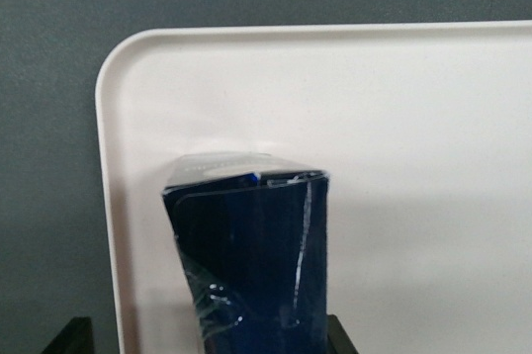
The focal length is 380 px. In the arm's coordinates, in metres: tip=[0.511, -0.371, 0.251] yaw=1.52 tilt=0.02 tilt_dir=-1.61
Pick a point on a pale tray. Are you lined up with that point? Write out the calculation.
Pale tray: pixel (405, 100)
Going straight down, the gripper lands at: (209, 277)
Error right in the picture ≈ 0.102 m
Error up in the picture ≈ 0.092 m
Picture right, in the arm's axes = (cos(yaw), sin(yaw)) = (cos(1.52), sin(1.52)) = (0.051, 0.999)
Picture up, in the arm's axes = (-sin(yaw), cos(yaw)) = (-0.999, 0.051)
Move = error right × picture right + error up × picture up = 0.102 × (0.051, 0.999) + 0.092 × (-0.999, 0.051) = (-0.087, 0.107) m
Target = tip + move = (0.511, -0.371) + (-0.087, 0.107) = (0.424, -0.264) m
Distance to move = √((-0.087)² + 0.107²) = 0.138 m
Lined up (within 0.02 m)? 0.138 ≥ 0.02, so no
